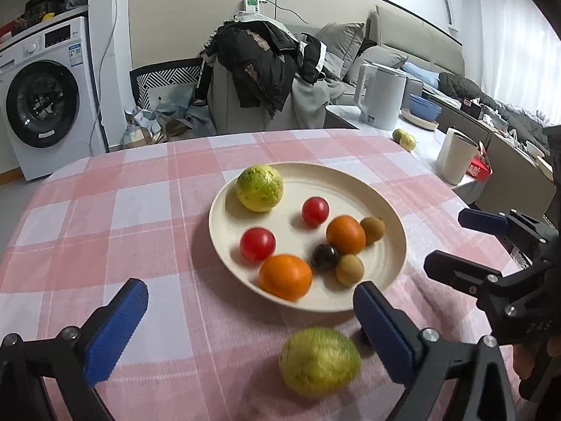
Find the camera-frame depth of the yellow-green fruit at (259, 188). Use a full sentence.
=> The camera sees the yellow-green fruit at (259, 188) at a depth of 23.6 centimeters.
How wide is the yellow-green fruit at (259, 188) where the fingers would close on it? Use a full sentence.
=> The breadth of the yellow-green fruit at (259, 188) is about 5.0 centimeters.
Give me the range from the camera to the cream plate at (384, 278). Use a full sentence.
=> Seen from the camera, the cream plate at (384, 278) lies at a depth of 19.1 centimeters.
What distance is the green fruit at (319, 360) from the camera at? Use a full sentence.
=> Seen from the camera, the green fruit at (319, 360) lies at a depth of 11.5 centimeters.
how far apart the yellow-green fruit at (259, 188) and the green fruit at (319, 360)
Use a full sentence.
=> The Euclidean distance from the yellow-green fruit at (259, 188) to the green fruit at (319, 360) measures 16.3 centimeters.
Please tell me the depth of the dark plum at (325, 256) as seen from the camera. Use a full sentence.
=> The distance between the lens and the dark plum at (325, 256) is 19.9 centimeters.
